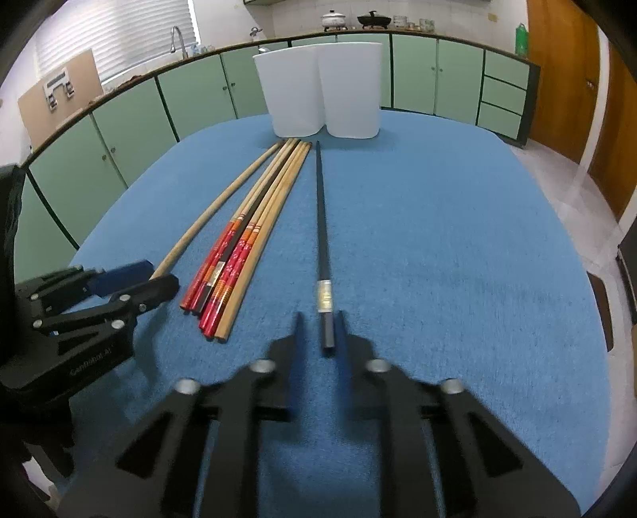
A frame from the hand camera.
[request] Report the point-to-point distance between the black chopstick near (323, 247) and the wooden chopstick near (211, 208). Use centimeters. Return JSON.
[reply] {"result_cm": 12}
[request] Report the point-to-point distance between point (506, 169) and point (167, 144). Use centimeters. Return JSON.
[reply] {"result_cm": 155}
[request] Report the point-to-point distance between point (253, 407) and point (220, 228). Use centimeters. Return JSON.
[reply] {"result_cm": 16}
[request] Report the point-to-point distance between point (245, 248) and point (175, 266). Use centimeters. Return JSON.
[reply] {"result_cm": 6}
[request] How far is the black chopstick near (323, 247) from me, looking through this camera? Use centimeters. Return JSON.
[reply] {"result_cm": 16}
[request] Give me the depth of point (175, 266). Use centimeters. Return JSON.
[reply] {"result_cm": 17}
[request] Say the depth of the wooden chopstick near (211, 208). Use centimeters. Return JSON.
[reply] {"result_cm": 20}
[request] Answer this for the image: point (220, 228) closer to the camera than point (446, 268)? Return JSON.
[reply] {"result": false}
